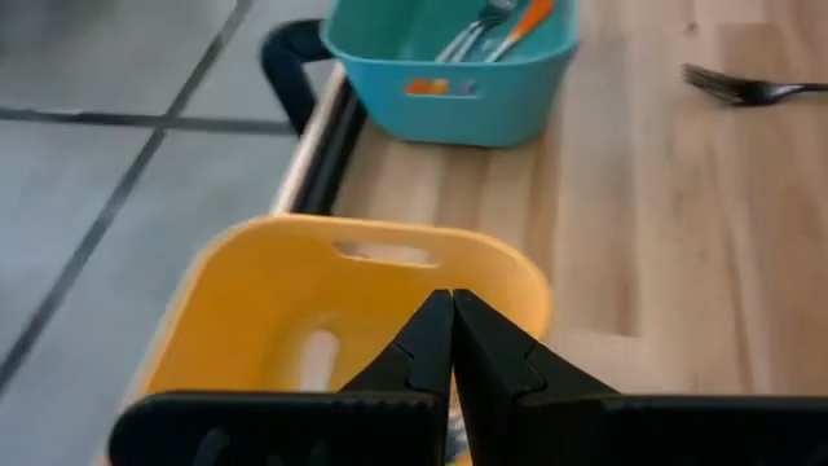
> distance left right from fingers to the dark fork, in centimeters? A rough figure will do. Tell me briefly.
20 centimetres right.
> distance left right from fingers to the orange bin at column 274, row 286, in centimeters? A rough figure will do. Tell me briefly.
8 centimetres left.
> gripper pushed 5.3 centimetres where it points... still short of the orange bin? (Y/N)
Y.
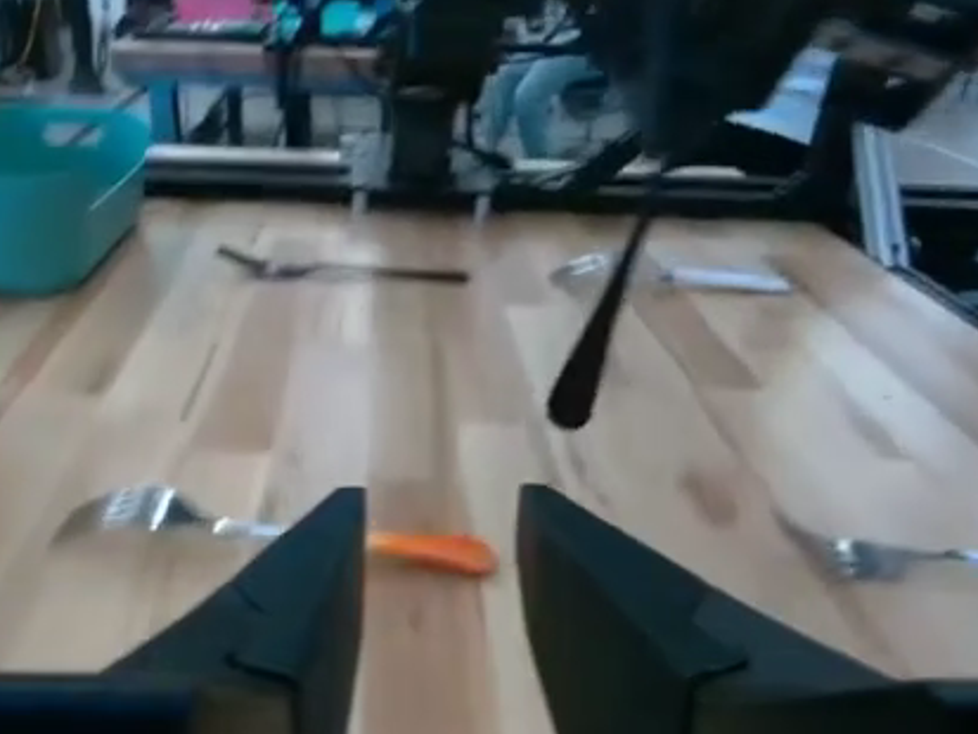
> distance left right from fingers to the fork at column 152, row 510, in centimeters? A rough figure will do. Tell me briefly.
11 centimetres left.
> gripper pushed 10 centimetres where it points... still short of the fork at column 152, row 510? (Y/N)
Y.
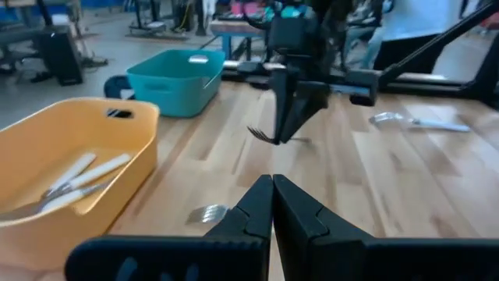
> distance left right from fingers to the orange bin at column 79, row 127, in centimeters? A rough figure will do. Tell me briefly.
25 centimetres left.
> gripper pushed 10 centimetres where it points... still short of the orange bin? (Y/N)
Y.
